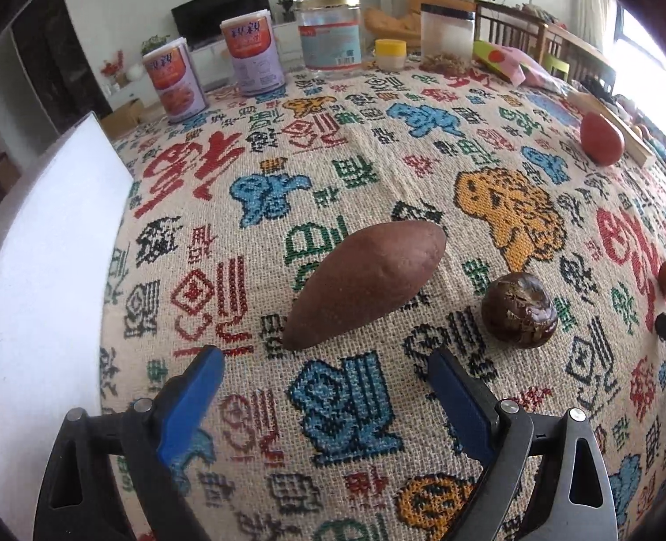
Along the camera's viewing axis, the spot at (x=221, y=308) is 14.3 centimetres out.
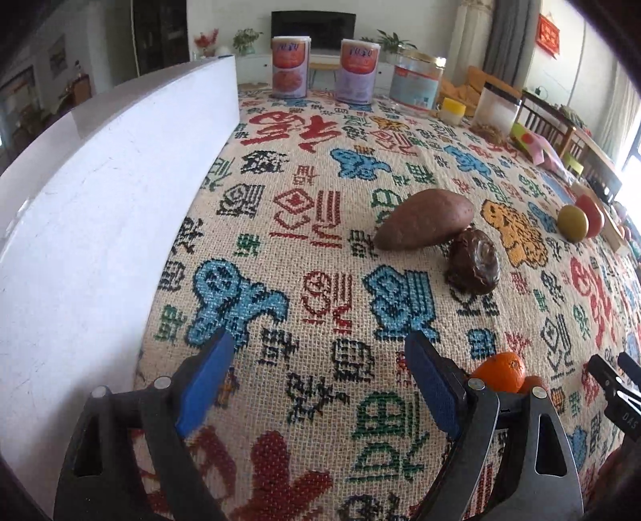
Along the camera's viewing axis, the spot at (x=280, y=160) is 22.3 centimetres out.
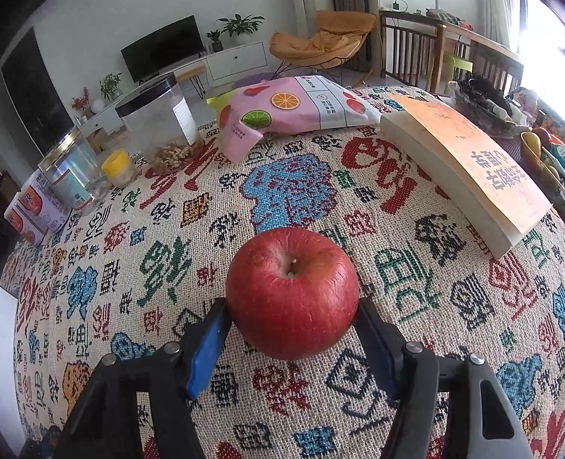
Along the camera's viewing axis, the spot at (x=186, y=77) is 175.5 centimetres out.
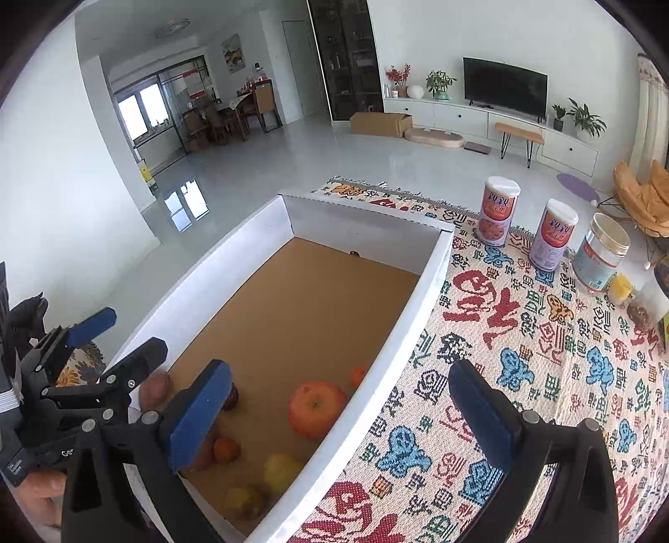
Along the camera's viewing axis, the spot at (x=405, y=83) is 213.0 centimetres out.
